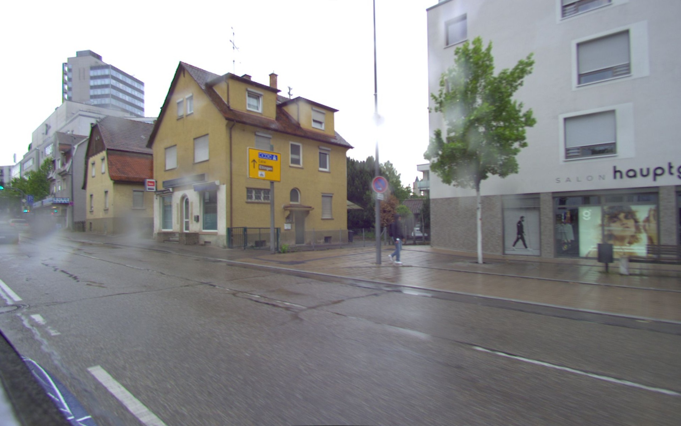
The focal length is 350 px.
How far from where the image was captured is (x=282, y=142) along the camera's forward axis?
2167 centimetres

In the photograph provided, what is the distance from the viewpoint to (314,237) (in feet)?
76.7

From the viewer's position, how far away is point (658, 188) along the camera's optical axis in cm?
1323

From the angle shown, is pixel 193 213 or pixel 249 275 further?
pixel 193 213

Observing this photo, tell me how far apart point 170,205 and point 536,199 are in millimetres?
22663

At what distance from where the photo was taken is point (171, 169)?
22930 mm

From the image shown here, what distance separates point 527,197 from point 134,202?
3060cm

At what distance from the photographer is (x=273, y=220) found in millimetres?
20943

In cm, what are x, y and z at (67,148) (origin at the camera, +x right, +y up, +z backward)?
(-3415, 787, -4508)

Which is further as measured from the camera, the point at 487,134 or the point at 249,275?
the point at 249,275

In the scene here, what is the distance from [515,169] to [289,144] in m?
13.3

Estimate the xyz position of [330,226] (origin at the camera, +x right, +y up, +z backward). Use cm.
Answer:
(-35, -98, -2468)

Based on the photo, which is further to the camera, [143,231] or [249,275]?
[143,231]

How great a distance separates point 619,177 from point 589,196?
1.24m

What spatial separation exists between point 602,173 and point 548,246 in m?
3.53

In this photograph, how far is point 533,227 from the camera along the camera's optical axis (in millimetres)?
16088

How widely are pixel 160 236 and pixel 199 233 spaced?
315cm

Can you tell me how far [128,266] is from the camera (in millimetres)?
12427

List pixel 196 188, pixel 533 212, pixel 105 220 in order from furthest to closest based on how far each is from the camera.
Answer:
pixel 105 220
pixel 196 188
pixel 533 212

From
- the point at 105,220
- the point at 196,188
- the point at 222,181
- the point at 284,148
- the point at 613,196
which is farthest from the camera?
the point at 105,220

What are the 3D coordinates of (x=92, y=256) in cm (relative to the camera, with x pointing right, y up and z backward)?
(-1120, -200, -1634)

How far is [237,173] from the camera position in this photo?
19.1 metres

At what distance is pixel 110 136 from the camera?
3219 centimetres
